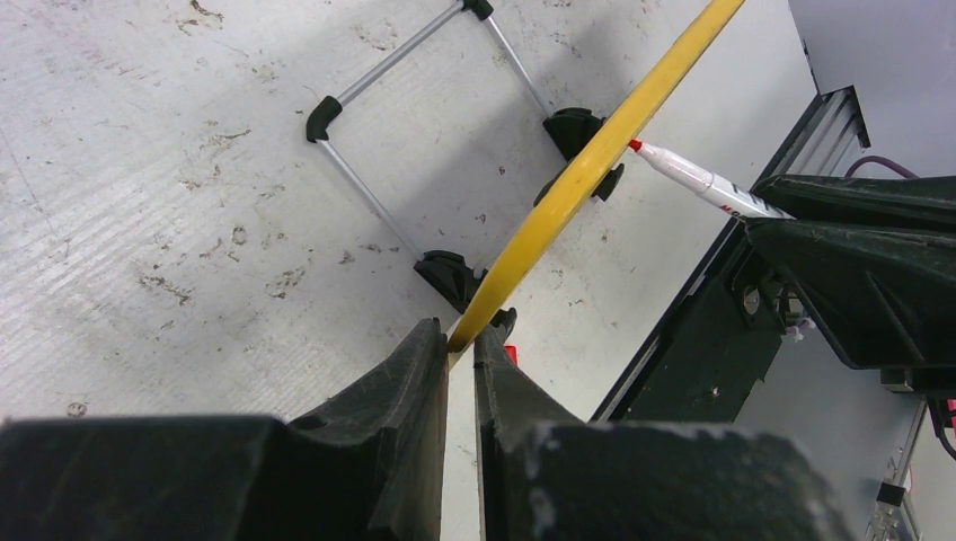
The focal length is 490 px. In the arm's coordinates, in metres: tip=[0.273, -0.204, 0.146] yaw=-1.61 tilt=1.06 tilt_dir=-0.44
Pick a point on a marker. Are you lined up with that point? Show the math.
Marker: pixel (705, 183)
Spot straight below the gripper: (323, 316)
Gap right in the image ≈ 0.085 m
Gap up in the image ≈ 0.052 m
Image right, in the arm's axes = (cos(yaw), sin(yaw)) = (cos(-1.61), sin(-1.61)) = (-0.039, -0.999)
Image up, in the arm's axes = (-sin(yaw), cos(yaw)) = (0.999, -0.039)
Move = gap right * image right + gap up * image up = 0.085 * (-0.039, -0.999) + 0.052 * (0.999, -0.039) = (0.049, -0.087) m
Goal = tip + move = (0.273, -0.204) + (0.049, -0.087) = (0.322, -0.291) m
Distance to move = sqrt(0.049^2 + (-0.087)^2) = 0.100 m
Lined up (within 0.02 m)? 0.100 >= 0.02, so no
